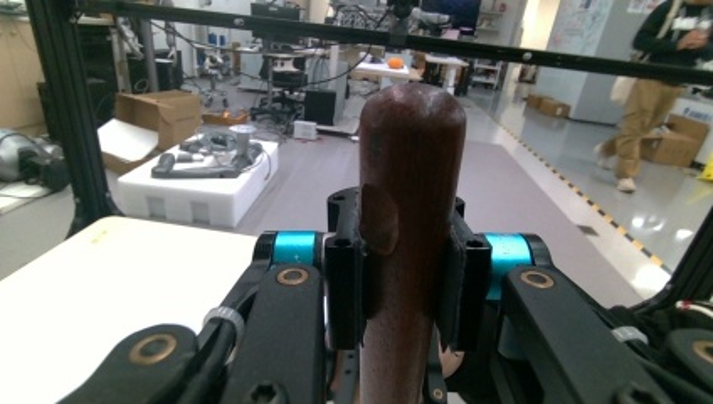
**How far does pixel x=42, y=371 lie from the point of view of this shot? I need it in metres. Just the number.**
0.387

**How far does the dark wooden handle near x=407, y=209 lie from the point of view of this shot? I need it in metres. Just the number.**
0.078

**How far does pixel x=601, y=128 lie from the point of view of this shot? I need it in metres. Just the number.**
5.219

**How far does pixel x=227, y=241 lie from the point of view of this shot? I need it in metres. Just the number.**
0.681

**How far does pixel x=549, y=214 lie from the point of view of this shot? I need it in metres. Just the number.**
2.659

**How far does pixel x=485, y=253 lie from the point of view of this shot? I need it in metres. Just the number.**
0.076

